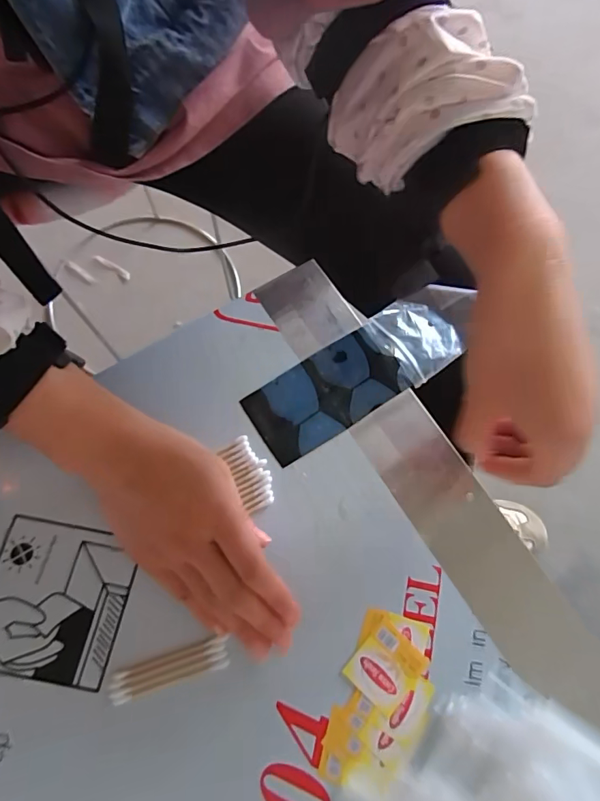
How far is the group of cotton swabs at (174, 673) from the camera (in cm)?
28.1
